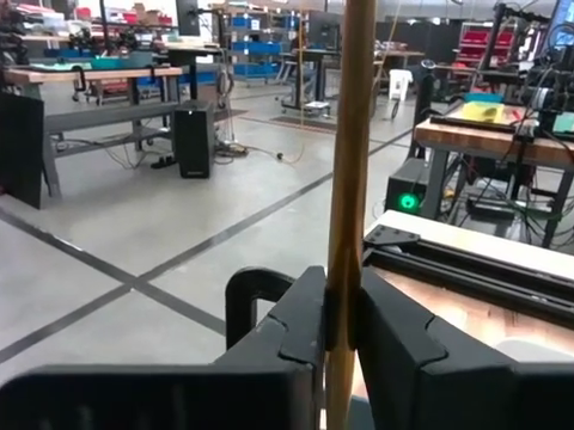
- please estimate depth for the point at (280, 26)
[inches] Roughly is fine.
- 208 in
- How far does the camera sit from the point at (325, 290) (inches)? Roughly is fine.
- 3 in
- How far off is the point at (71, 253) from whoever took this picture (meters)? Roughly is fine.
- 2.16 m
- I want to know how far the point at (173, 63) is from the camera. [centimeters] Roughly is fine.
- 388 cm
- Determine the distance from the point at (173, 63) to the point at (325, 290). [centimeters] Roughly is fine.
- 423 cm
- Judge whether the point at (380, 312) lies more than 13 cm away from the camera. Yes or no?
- no
